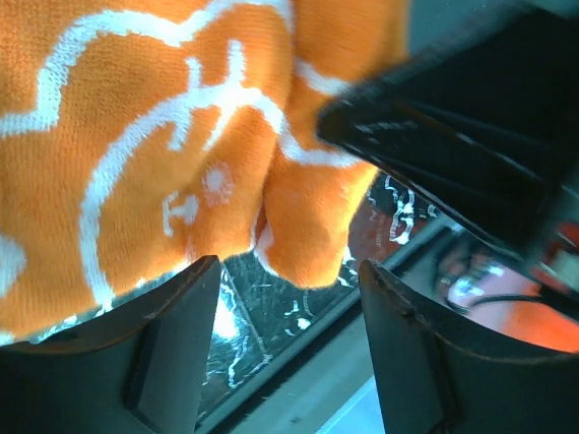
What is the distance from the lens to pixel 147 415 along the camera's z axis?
7.6cm

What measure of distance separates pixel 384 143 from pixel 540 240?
0.179 ft

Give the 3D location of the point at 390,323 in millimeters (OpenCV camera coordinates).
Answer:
(26, 28, 102)

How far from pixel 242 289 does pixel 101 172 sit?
0.374ft

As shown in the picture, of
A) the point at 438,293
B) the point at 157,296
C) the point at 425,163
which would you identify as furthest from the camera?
the point at 438,293

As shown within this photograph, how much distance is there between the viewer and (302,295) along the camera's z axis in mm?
259

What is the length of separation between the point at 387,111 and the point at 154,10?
0.076 metres

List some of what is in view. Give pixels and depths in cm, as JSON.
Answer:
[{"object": "orange towel", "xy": [120, 123], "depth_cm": 12.2}]

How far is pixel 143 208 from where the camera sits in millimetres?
139

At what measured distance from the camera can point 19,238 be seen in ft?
0.385

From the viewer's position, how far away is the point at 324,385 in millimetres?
337

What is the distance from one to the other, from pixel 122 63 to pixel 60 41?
0.055ft

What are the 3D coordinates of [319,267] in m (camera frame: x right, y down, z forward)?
(0.012, 0.021, 0.163)

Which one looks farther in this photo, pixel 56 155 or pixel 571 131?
pixel 56 155

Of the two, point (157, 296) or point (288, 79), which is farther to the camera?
point (288, 79)

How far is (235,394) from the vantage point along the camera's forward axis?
0.865ft

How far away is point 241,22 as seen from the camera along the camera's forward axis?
0.125 meters

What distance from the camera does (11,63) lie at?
0.100 metres
